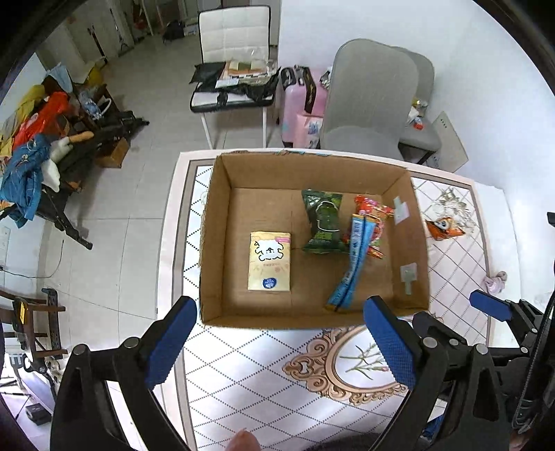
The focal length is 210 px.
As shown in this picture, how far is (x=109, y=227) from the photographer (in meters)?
1.103

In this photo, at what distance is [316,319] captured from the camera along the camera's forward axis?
0.979 ft

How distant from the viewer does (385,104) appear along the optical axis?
69.3cm

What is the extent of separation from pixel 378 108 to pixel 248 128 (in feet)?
2.986

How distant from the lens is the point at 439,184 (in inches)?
17.84

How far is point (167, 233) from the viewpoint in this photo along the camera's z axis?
38.5 cm

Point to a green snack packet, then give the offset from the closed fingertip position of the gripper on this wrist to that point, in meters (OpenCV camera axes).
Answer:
[323,222], offset (0.073, -0.058, 0.217)

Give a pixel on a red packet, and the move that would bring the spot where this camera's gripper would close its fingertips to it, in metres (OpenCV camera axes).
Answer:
(376, 215), offset (0.183, -0.074, 0.238)

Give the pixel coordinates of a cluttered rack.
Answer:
(52, 146)

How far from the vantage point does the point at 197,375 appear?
0.313 meters

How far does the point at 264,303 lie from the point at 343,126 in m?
0.838

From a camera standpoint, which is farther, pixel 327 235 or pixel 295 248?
pixel 295 248

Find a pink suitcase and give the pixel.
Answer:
(293, 105)

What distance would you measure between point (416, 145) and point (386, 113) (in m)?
0.327

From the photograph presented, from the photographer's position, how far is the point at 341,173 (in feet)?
1.167

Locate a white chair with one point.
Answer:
(236, 34)

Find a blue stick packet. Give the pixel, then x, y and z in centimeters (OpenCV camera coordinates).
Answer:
(353,268), at (12.2, 5.3, 33.1)

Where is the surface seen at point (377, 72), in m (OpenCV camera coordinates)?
(0.379, -0.630, 0.570)

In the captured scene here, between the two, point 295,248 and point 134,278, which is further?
point 134,278

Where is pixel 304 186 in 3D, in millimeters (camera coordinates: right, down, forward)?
(50, -95, 401)

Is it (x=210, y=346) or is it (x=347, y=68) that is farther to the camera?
(x=347, y=68)

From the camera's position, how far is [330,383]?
12.63 inches

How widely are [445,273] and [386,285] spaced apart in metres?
0.188
